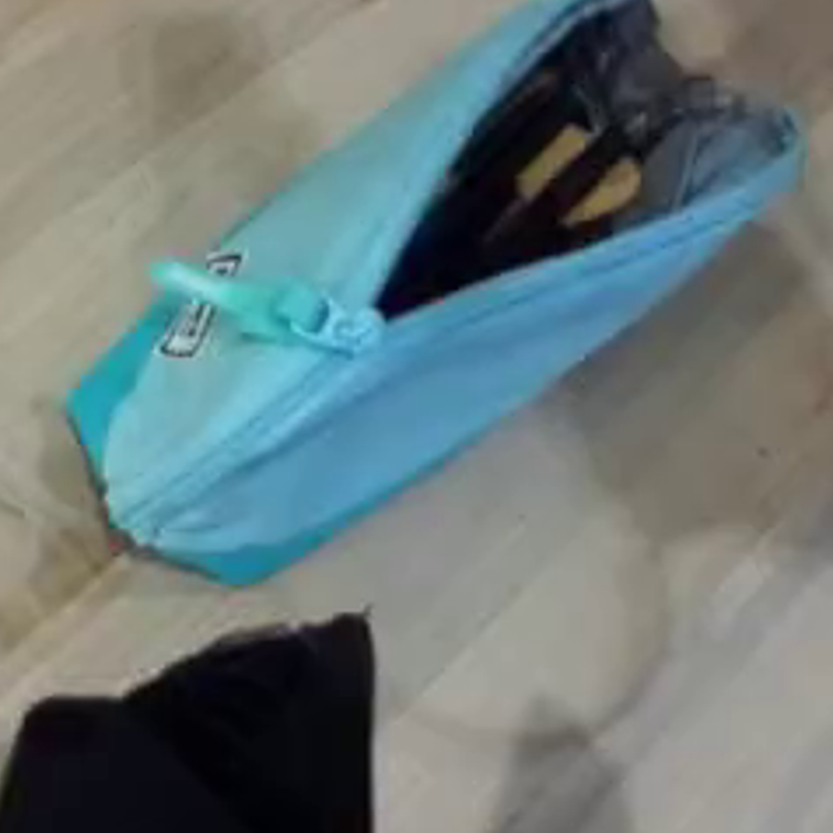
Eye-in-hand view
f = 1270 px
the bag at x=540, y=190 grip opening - 9 cm
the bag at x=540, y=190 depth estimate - 40 cm
